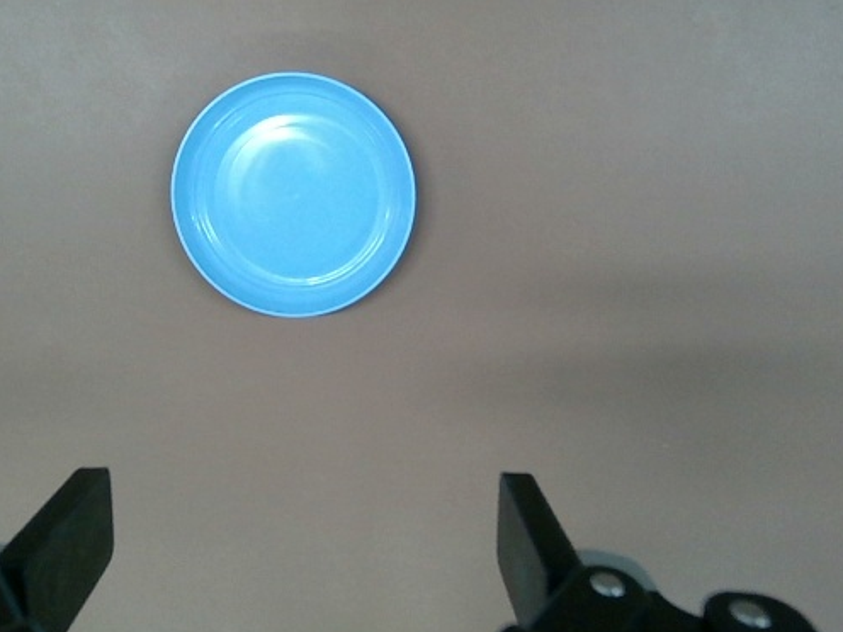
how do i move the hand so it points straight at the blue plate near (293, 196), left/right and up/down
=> left by 36 millimetres, then up by 56 millimetres
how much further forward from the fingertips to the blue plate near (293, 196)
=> 392 millimetres
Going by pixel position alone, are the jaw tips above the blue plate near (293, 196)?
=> no
